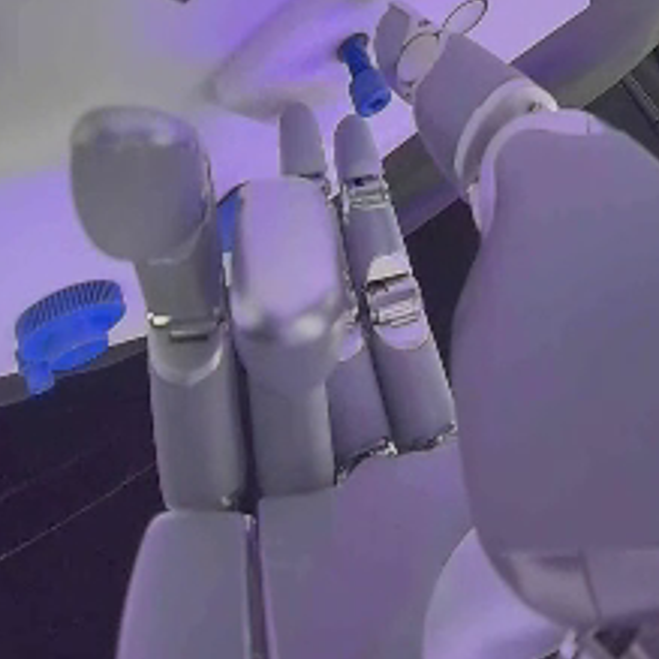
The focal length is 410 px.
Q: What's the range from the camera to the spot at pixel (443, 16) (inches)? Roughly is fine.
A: 5 in
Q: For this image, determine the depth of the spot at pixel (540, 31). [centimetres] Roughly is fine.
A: 19 cm
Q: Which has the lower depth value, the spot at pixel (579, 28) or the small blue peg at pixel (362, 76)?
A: The small blue peg at pixel (362, 76)
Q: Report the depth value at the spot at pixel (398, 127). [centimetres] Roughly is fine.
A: 22 cm
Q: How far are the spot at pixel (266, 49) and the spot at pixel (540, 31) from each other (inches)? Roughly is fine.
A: 7 in
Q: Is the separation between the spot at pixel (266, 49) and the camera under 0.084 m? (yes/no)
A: No
